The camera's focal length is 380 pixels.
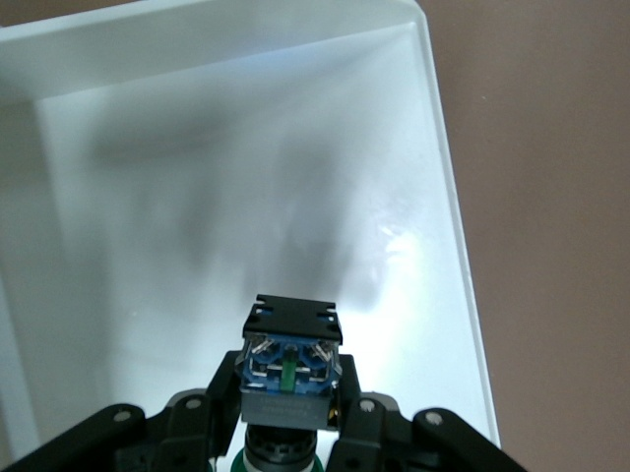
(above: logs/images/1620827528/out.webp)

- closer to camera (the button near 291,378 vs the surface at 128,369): the button near 291,378
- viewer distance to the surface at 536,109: 24.0cm
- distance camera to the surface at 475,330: 24.3cm
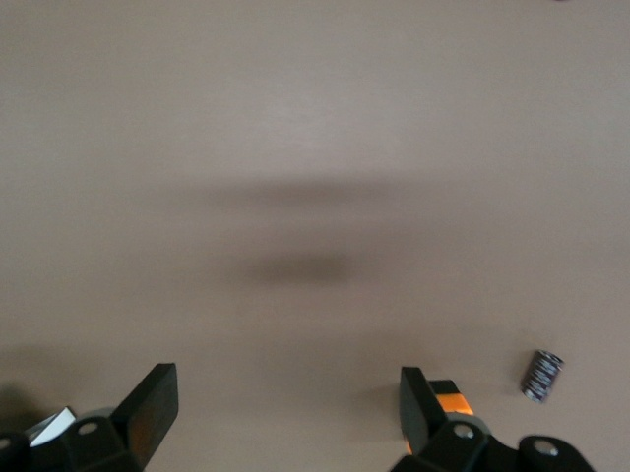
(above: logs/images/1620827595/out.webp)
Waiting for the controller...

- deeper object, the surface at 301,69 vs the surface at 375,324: the surface at 375,324
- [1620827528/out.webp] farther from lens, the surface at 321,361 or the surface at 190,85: the surface at 190,85
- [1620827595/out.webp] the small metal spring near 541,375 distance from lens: 48.7cm
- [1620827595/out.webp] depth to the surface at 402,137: 43.8cm
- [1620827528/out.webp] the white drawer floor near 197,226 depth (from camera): 22.7cm
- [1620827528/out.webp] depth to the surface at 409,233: 23.4cm
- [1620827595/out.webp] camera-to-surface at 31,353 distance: 49.6cm
